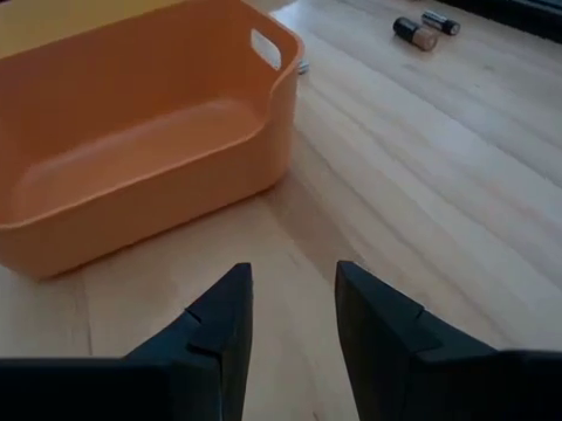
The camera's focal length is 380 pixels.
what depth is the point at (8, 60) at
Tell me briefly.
Maybe 22.8 centimetres.
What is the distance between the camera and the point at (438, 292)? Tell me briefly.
Looks like 17.7 centimetres.
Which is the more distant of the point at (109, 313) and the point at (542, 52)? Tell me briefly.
Probably the point at (542, 52).
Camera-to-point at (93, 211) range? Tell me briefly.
About 17.6 centimetres from the camera.
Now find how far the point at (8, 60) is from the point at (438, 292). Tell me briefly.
About 28.4 centimetres, straight-line.
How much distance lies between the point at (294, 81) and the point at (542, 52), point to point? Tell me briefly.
Straight line: 23.5 centimetres.
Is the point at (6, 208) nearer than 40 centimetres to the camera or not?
yes
